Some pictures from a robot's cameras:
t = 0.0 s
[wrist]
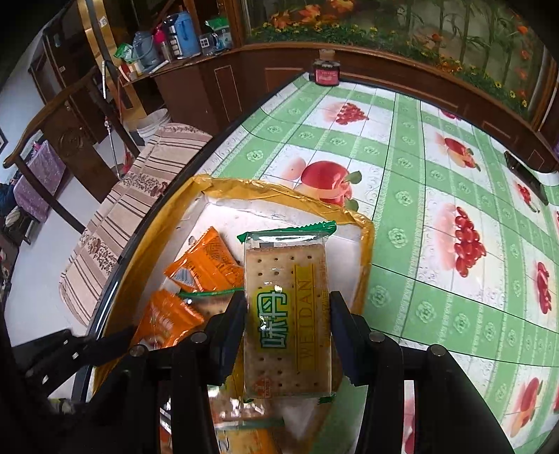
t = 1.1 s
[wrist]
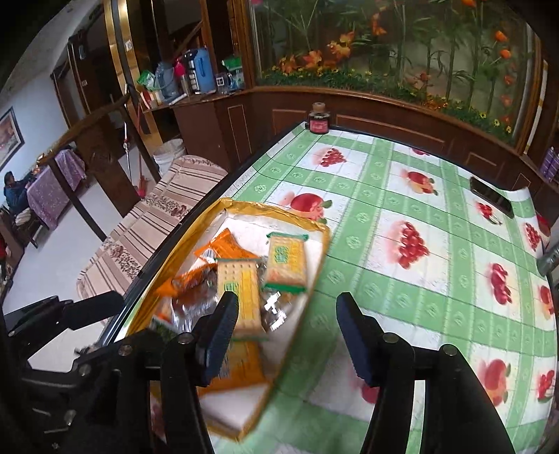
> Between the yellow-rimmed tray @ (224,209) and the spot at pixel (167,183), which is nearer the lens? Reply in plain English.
Of the spot at pixel (167,183) and the yellow-rimmed tray @ (224,209), the camera is closer to the yellow-rimmed tray @ (224,209).
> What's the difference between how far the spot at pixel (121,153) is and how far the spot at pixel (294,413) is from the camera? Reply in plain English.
The depth offset of the spot at pixel (121,153) relative to the spot at pixel (294,413) is 92.9 in.
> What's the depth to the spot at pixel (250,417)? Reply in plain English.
From the viewpoint of this photo, the spot at pixel (250,417) is 5.9 in away.
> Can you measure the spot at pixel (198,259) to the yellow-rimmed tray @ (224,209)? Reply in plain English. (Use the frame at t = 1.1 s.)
The distance of the spot at pixel (198,259) from the yellow-rimmed tray @ (224,209) is about 3.6 in.
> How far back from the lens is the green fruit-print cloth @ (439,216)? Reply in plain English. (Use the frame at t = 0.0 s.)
Along the camera's viewing axis, the green fruit-print cloth @ (439,216) is 8.0 in out.
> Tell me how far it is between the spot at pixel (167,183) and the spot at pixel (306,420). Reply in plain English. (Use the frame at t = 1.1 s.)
A string stretched from the spot at pixel (167,183) to the spot at pixel (306,420) would measure 34.3 in.
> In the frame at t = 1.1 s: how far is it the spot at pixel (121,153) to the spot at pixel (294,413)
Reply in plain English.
The actual distance between the spot at pixel (121,153) and the spot at pixel (294,413) is close to 143.7 in.
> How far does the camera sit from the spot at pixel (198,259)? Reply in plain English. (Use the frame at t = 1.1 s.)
The distance between the lens and the spot at pixel (198,259) is 12.3 in.
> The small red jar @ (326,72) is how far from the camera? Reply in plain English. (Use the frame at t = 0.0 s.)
The small red jar @ (326,72) appears at a camera distance of 14.6 in.
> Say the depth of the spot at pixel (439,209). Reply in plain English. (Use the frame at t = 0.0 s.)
The z-distance from the camera to the spot at pixel (439,209) is 8.2 in.
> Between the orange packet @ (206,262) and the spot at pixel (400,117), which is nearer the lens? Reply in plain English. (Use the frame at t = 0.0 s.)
Between the spot at pixel (400,117) and the orange packet @ (206,262), the lens is nearest to the orange packet @ (206,262).
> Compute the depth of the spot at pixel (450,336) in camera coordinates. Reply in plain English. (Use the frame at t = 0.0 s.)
In camera coordinates, the spot at pixel (450,336) has a depth of 5.4 in.
